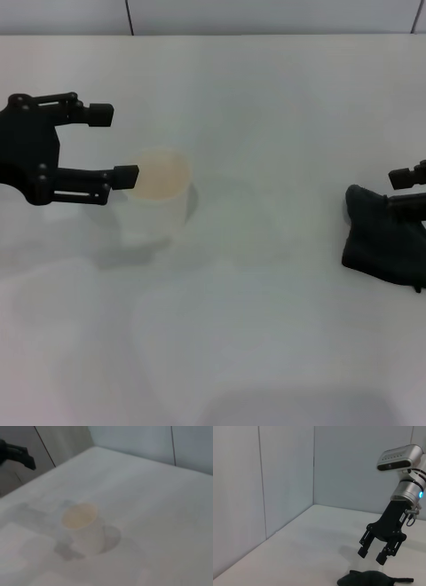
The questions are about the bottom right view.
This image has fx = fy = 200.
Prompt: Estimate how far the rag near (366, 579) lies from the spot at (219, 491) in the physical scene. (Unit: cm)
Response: roughly 40.0 cm

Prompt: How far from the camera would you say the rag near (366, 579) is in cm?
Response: roughly 48.0 cm

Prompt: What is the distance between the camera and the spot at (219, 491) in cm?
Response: roughly 47.7 cm

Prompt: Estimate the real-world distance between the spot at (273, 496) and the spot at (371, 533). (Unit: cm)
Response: roughly 36.1 cm

